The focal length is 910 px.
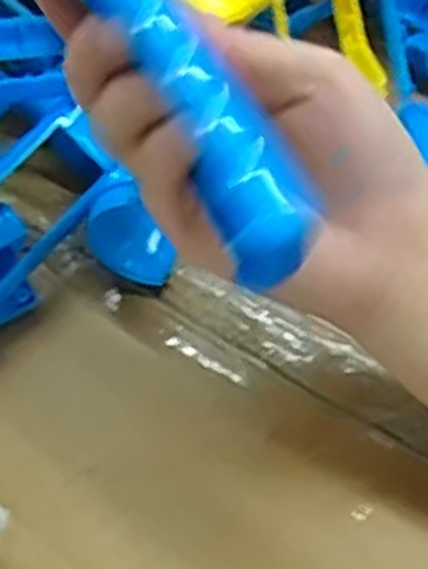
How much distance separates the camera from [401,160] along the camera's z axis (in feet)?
0.940

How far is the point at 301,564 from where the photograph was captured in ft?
1.040

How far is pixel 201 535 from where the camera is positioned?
330 mm

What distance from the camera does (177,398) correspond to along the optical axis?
0.370 m

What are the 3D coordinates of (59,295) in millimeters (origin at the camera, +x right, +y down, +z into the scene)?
(-68, 5, 406)

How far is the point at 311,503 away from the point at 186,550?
49 mm

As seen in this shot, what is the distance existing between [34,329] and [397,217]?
18.0 centimetres

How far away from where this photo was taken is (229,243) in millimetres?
262

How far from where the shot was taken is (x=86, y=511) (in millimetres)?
342

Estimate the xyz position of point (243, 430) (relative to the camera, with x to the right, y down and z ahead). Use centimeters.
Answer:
(1.2, 5.8, 35.7)

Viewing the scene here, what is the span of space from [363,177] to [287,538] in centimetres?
13.4

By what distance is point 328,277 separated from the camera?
11.29 inches

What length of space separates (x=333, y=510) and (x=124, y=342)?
11.6 centimetres

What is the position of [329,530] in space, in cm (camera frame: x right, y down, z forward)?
(4.2, 8.9, 32.4)

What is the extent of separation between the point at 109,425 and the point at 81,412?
1.3cm

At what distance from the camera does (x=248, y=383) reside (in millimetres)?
369

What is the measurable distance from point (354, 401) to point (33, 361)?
0.442 ft

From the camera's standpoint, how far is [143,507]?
1.119 feet
